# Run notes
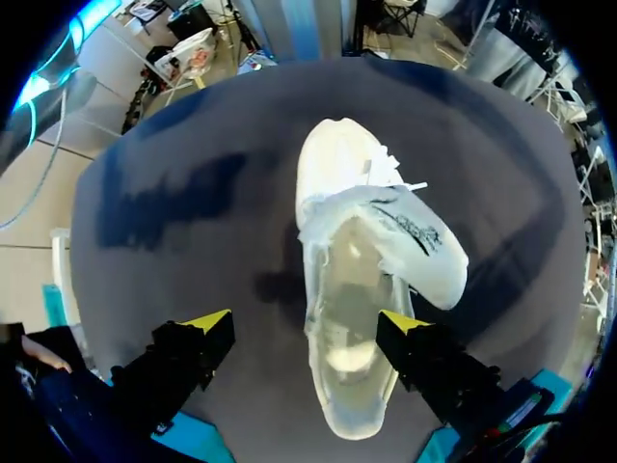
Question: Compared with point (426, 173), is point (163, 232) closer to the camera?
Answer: No

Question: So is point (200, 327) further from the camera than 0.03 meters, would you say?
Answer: Yes

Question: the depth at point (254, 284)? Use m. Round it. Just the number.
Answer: 0.23

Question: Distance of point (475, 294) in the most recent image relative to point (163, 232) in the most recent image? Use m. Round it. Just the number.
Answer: 0.45

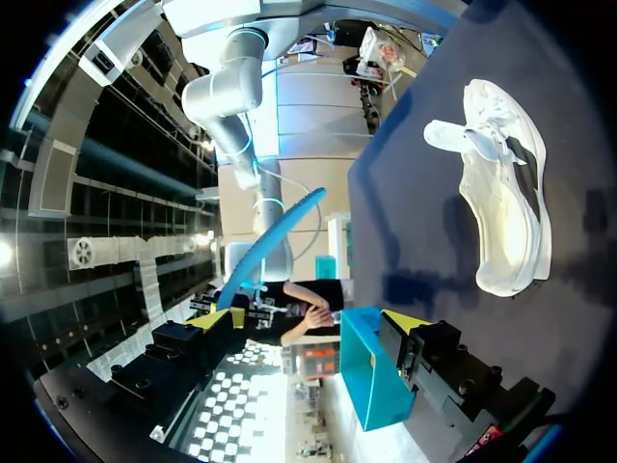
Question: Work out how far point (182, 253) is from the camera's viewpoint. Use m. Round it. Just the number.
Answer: 5.10

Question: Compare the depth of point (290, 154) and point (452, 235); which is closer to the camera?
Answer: point (452, 235)

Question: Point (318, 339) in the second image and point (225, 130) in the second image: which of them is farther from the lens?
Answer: point (318, 339) in the second image

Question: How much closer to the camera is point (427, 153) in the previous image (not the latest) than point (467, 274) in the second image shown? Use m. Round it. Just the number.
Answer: 0.07

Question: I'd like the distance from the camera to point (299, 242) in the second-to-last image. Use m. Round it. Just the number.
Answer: 0.23

